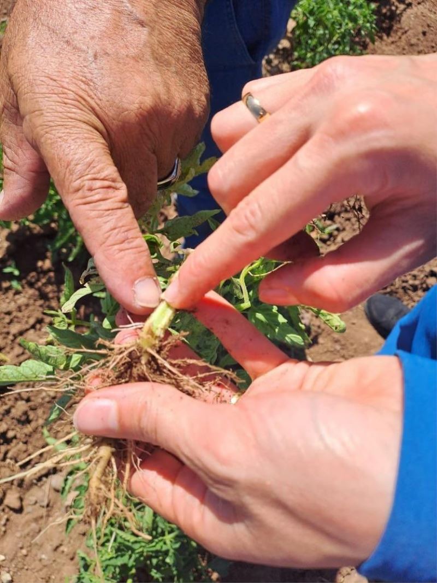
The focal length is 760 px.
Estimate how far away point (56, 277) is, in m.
0.75
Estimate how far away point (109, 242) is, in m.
0.43
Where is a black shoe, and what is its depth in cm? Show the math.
Location: (384, 312)
Endpoints: (367, 299), (396, 322)
Apparent span = sqrt((396 - 367)^2 + (322 - 299)^2) = 37 px
True span ≈ 4.0 cm
Distance from the camera = focal length * true span / apparent span = 760 * 4.0 / 37 = 82.2 cm
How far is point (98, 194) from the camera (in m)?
0.43
